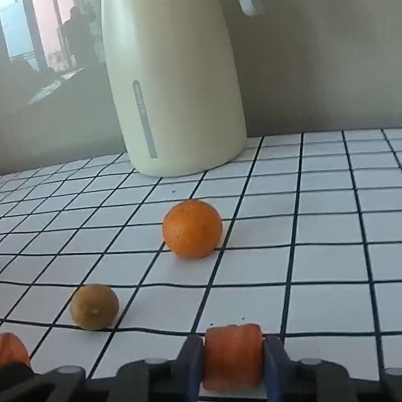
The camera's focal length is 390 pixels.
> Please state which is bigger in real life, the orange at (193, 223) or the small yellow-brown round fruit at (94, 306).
orange
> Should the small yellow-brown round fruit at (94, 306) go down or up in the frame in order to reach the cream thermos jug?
up
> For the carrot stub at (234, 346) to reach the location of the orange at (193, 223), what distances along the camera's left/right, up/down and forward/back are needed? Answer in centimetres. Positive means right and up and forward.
(-2.5, 5.0, 11.3)
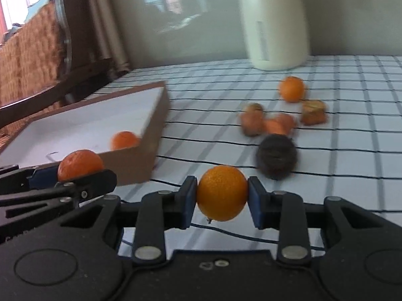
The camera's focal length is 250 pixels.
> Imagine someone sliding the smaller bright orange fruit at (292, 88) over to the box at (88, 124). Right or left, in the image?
left
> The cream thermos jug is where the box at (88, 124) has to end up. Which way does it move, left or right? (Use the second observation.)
right
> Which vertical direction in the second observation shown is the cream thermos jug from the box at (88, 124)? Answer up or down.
up
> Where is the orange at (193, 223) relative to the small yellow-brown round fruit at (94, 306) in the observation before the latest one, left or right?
right
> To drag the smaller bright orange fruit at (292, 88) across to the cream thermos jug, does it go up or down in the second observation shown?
up
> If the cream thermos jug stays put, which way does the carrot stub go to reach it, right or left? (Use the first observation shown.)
left
